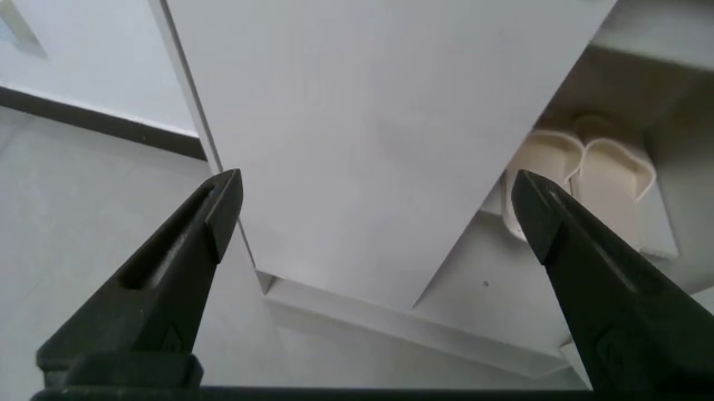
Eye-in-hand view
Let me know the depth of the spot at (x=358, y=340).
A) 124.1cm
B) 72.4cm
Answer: B
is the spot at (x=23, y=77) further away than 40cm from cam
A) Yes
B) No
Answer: A
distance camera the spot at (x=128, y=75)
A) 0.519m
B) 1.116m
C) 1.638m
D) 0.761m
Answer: D
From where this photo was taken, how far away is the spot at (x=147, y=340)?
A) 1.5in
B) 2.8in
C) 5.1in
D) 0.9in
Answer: B
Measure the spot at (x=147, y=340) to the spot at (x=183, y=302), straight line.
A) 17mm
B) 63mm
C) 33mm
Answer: A
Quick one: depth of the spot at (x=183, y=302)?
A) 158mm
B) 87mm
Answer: B
